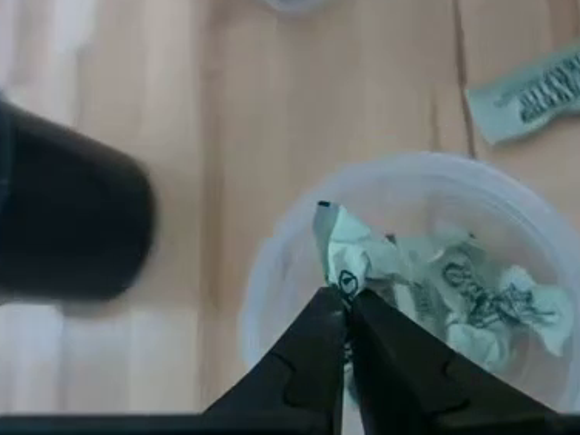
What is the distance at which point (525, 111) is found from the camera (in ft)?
0.601

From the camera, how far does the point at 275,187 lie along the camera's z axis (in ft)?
0.766

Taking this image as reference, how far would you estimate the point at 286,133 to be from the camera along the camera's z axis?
0.776ft

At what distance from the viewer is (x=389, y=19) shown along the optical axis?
222mm

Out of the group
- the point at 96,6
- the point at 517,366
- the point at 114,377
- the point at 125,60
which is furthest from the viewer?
the point at 96,6

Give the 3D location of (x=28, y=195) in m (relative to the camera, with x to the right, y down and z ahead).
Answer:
(-0.101, -0.009, 0.194)

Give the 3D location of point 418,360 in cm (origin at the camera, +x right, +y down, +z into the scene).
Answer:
(1.9, 2.1, 7.1)

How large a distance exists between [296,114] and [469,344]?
12.9cm

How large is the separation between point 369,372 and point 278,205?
0.151m

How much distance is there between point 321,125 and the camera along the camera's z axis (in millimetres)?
229

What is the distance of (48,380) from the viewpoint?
0.279m

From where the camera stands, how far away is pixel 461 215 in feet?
0.625

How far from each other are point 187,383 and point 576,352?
0.170 metres

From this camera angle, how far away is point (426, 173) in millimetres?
148

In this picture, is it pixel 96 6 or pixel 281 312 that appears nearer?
pixel 281 312

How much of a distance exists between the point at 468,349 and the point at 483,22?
0.131m

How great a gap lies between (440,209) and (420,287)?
0.039 meters

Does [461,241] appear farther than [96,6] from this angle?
No

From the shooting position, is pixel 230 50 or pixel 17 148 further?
pixel 230 50

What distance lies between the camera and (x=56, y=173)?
20.9cm

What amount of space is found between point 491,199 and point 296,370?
96 mm

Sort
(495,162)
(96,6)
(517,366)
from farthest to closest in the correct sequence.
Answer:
(96,6), (495,162), (517,366)

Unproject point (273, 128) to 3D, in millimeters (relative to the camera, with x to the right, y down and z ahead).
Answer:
(-8, -42, 240)
